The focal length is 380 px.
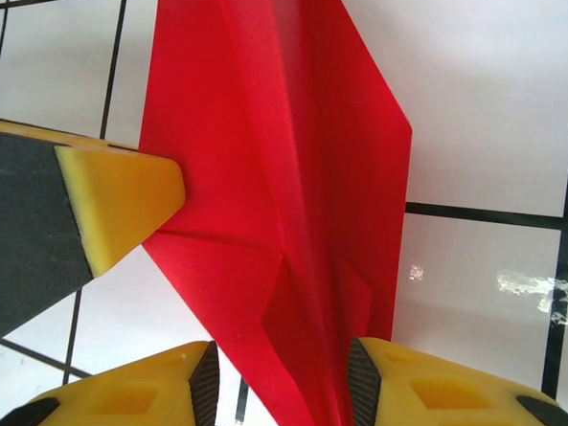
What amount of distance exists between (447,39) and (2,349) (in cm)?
26.8

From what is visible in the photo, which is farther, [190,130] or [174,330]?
[174,330]

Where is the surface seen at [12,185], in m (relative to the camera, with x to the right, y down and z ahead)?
(-0.064, -0.007, 0.087)

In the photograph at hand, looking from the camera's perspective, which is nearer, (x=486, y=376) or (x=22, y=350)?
(x=486, y=376)

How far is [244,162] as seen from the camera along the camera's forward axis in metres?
0.120

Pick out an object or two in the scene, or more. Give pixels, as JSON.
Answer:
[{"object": "folded red layers", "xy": [276, 177]}]

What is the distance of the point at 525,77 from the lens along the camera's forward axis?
0.124m

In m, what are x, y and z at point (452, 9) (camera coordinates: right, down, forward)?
(0.059, -0.071, 0.134)

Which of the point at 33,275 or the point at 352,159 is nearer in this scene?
the point at 33,275

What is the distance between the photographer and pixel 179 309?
0.166 metres

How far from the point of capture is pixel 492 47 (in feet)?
0.420

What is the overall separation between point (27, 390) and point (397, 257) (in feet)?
0.677

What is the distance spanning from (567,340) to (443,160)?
0.066 metres

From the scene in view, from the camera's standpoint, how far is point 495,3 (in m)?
0.129

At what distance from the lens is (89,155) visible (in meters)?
0.094

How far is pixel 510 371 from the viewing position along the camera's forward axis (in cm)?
11.8

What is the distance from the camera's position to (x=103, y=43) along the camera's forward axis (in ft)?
0.649

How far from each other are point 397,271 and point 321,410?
2.14 inches
